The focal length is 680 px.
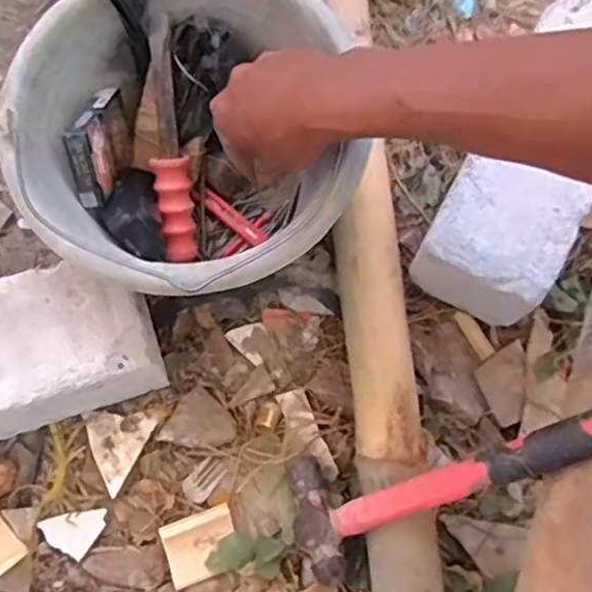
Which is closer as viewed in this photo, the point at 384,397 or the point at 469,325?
the point at 384,397

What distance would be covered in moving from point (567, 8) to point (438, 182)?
0.174m

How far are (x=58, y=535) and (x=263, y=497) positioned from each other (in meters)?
0.168

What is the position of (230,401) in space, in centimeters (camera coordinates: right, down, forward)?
(-5.7, 9.1, 58.5)

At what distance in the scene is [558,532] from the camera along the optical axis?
433 millimetres

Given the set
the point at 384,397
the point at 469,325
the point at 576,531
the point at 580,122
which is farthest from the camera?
the point at 469,325

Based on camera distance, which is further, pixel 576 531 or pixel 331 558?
pixel 331 558

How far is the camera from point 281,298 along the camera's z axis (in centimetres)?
60.3

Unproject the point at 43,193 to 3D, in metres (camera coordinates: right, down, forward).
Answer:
(-0.172, -0.070, 0.451)

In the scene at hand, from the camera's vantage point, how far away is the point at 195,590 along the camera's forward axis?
53.7 centimetres

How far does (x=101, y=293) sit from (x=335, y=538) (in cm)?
25.8

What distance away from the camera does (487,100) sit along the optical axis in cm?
34.3

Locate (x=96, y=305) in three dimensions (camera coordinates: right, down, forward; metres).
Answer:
(-0.149, 0.007, 0.501)

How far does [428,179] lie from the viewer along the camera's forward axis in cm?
63.1

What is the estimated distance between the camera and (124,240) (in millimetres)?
510

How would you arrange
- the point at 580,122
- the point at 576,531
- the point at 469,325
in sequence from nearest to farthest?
the point at 580,122
the point at 576,531
the point at 469,325

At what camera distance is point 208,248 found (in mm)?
606

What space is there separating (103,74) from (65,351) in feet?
0.734

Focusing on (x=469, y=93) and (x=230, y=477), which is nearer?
(x=469, y=93)

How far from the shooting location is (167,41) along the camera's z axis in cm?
53.0

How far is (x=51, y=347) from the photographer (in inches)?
19.09

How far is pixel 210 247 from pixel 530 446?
31.1cm

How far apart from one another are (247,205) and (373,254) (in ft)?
0.428
